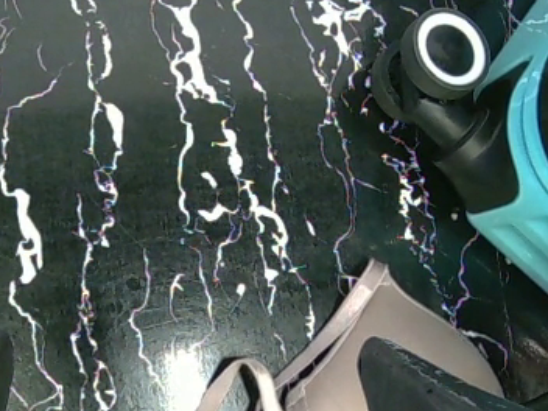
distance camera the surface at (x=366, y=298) Approximately 36.9 centimeters.
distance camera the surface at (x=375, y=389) Approximately 14.0 centimeters.
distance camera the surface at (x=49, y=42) Approximately 34.9 centimeters.
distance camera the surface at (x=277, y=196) Approximately 37.7 centimeters.
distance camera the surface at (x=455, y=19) Approximately 38.7 centimeters.
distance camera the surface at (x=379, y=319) Approximately 37.4 centimeters.
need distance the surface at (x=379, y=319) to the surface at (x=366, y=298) Close to 1.7 centimeters.
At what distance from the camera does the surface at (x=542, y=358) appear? The surface at (x=542, y=358) sits about 41.8 centimeters away.
